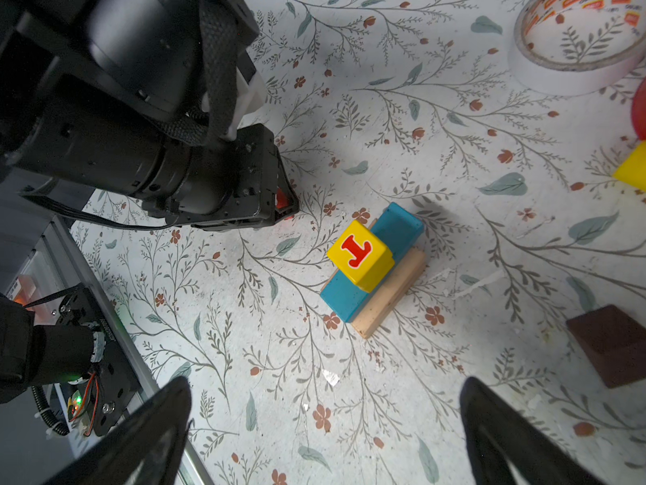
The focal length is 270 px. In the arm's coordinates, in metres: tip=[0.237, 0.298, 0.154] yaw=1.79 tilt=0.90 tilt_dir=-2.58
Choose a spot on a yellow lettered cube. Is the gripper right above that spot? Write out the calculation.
Yellow lettered cube: at (360, 254)
Going straight down, the gripper lands at: (393, 365)
Offset right in the image ~ 0.001 m
Offset up in the image ~ 0.062 m
Image right, in the arm's axes = (cos(yaw), sin(yaw)) = (cos(1.79), sin(1.79)) = (-0.217, 0.976)
Image up, in the arm's axes = (-sin(yaw), cos(yaw)) = (-0.976, -0.217)
Move = offset right * image right + offset up * image up = 0.001 * (-0.217, 0.976) + 0.062 * (-0.976, -0.217) = (-0.061, -0.012) m
New position = tip + move = (0.237, 0.298) + (-0.061, -0.012) = (0.176, 0.286) m
Length of the move = sqrt((-0.061)**2 + (-0.012)**2) = 0.062 m
Lined up (within 0.02 m)? 0.062 >= 0.02, so no
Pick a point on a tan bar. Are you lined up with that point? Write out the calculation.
Tan bar: at (393, 290)
Going straight down, the gripper lands at: (393, 365)
Offset right in the image ~ 0.010 m
Offset up in the image ~ 0.050 m
Image right, in the arm's axes = (cos(yaw), sin(yaw)) = (cos(1.79), sin(1.79)) = (-0.217, 0.976)
Image up, in the arm's axes = (-sin(yaw), cos(yaw)) = (-0.976, -0.217)
Move = offset right * image right + offset up * image up = 0.010 * (-0.217, 0.976) + 0.050 * (-0.976, -0.217) = (-0.051, -0.001) m
New position = tip + move = (0.237, 0.298) + (-0.051, -0.001) = (0.186, 0.297) m
Length of the move = sqrt((-0.051)**2 + (-0.001)**2) = 0.051 m
Lined up (within 0.02 m)? 0.051 >= 0.02, so no
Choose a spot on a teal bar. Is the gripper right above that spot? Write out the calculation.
Teal bar: at (398, 230)
Going straight down, the gripper lands at: (393, 365)
Offset right in the image ~ 0.020 m
Offset up in the image ~ 0.089 m
Image right, in the arm's axes = (cos(yaw), sin(yaw)) = (cos(1.79), sin(1.79)) = (-0.217, 0.976)
Image up, in the arm's axes = (-sin(yaw), cos(yaw)) = (-0.976, -0.217)
Move = offset right * image right + offset up * image up = 0.020 * (-0.217, 0.976) + 0.089 * (-0.976, -0.217) = (-0.091, 0.000) m
New position = tip + move = (0.237, 0.298) + (-0.091, 0.000) = (0.146, 0.298) m
Length of the move = sqrt((-0.091)**2 + 0.000**2) = 0.091 m
Lined up (within 0.02 m)? 0.091 >= 0.02, so no
